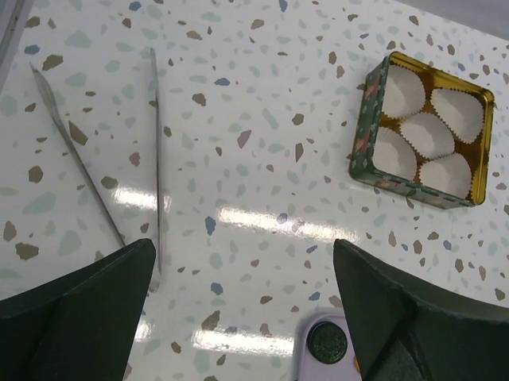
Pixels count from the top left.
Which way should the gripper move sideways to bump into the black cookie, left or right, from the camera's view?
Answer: right
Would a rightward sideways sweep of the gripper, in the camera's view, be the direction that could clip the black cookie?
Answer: yes
